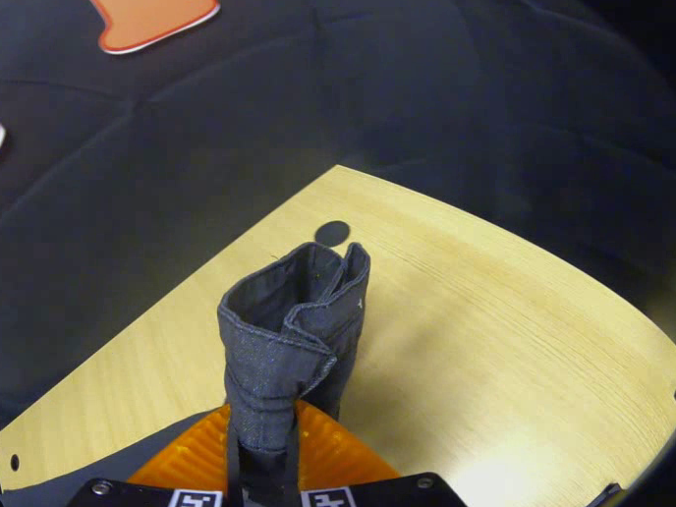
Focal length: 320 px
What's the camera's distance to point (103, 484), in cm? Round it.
4 cm

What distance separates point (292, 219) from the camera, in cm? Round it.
50 cm

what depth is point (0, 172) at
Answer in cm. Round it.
18 cm

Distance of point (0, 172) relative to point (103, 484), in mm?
394 mm

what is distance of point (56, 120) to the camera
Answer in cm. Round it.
21 cm

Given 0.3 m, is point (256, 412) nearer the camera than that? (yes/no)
Yes

